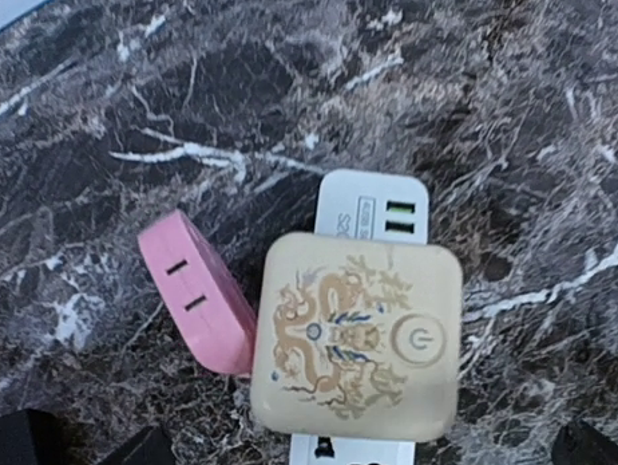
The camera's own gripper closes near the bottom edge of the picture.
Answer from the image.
After going 0.01m forward, am I still short of the cream cube adapter?
A: Yes B: No
=> A
Please give the three-axis offset from the jaws to the pink plug.
A: 0.05m to the left; 0.01m up; 0.04m forward B: 0.05m to the right; 0.01m up; 0.04m forward
=> A
